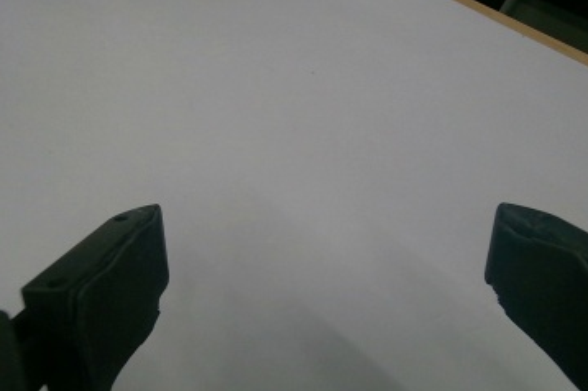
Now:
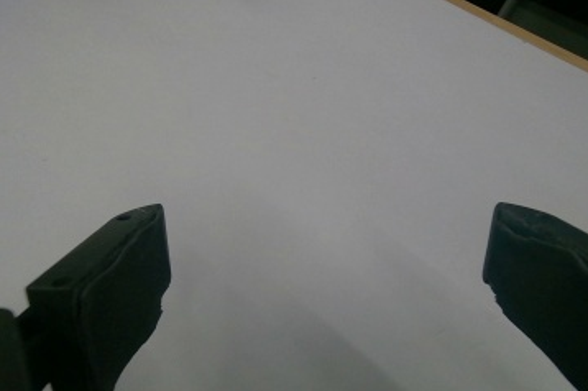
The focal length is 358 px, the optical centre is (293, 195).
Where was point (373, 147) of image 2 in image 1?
[377, 142]
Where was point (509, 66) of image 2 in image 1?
[511, 61]
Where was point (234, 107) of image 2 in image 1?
[239, 104]
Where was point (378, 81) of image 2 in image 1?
[381, 77]
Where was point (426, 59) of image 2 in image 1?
[428, 56]
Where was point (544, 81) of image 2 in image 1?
[546, 76]
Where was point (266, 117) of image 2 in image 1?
[271, 114]
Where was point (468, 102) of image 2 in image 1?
[470, 98]
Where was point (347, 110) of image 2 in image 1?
[350, 107]
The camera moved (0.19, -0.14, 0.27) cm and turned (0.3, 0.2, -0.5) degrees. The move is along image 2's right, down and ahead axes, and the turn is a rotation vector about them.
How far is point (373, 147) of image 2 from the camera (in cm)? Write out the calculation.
Same point in image 1: (377, 142)
Lens distortion: small
Without the rotation = (377, 142) rotated by (-0.3, -0.2, 0.5) degrees = (376, 145)
Shift in x = 376 - 373 = 3 px, too small to triangulate
Depth by eye ≈ 19.3 cm
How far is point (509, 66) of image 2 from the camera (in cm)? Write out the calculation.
Same point in image 1: (511, 61)
Lens distortion: small
Without the rotation = (511, 61) rotated by (-0.3, -0.2, 0.5) degrees = (510, 65)
Shift in x = 510 - 509 = 1 px, too small to triangulate
Depth by eye ≈ 29.0 cm
